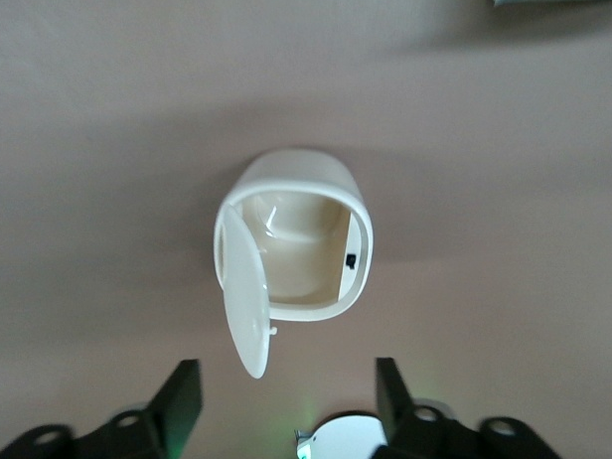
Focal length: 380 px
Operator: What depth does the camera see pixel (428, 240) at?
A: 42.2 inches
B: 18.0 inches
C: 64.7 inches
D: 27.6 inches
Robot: B
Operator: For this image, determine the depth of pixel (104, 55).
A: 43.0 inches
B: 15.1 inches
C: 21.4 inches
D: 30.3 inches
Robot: B
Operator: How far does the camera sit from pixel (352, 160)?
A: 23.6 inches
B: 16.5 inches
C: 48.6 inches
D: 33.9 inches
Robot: B
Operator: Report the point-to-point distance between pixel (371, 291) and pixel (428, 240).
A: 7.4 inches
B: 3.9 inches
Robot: B
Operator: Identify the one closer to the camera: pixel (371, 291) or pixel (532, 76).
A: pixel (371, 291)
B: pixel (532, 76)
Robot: B
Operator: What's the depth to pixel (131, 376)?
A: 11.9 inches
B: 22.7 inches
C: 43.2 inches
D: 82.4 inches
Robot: B
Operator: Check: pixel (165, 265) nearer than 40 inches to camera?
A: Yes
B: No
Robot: A
